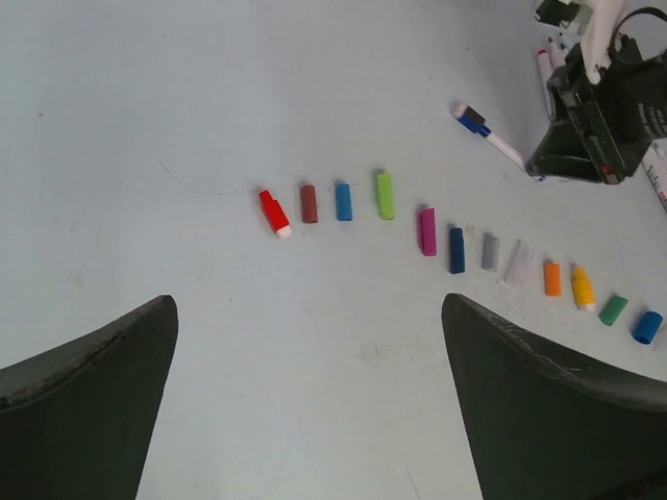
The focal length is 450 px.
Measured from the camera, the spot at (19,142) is 0.321 m away.
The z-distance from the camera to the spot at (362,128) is 0.404 m.
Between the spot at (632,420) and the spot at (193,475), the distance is 0.323 m.
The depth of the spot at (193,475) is 0.316 m.
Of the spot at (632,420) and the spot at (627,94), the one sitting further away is the spot at (627,94).
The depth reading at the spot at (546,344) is 0.101 m.
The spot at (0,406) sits 0.063 m from the camera.
